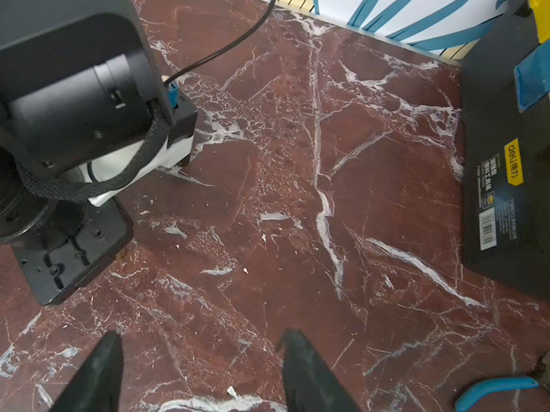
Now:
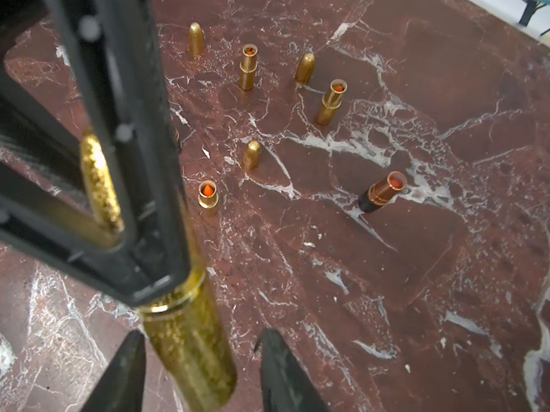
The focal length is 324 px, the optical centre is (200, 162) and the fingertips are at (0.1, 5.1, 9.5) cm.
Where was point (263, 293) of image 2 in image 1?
[116, 273]
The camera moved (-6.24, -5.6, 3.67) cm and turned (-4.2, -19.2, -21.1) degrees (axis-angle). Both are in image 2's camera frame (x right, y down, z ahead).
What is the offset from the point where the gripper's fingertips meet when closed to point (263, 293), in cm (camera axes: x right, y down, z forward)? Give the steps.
In image 1: (116, 273)
Lens distortion: small
With the camera's turn undone = (116, 273) rotated by (4.2, 19.2, 21.1) degrees = (197, 227)
Parallax in x = 197 - 263 = -66 px
Pixels from centre = 197 - 200 = -3 px
Depth = (focal length * move right - pixels from centre * move ahead) / parallax = (324 * (-6.24) - (-3) * 3.67) / (-66) = (-2021.76 - (-11.01)) / (-66) = -2010.75 / (-66) = 30.5 cm
Right of the camera ≈ 6.0 cm
Down from the camera ≈ 11.5 cm
Offset = (right, down, depth) - fingertips = (6.0, 11.5, 30.5) - (0.1, 5.1, 9.5) = (5.9, 6.4, 21.0) cm
If I closed now, would that point be between the fingertips? no
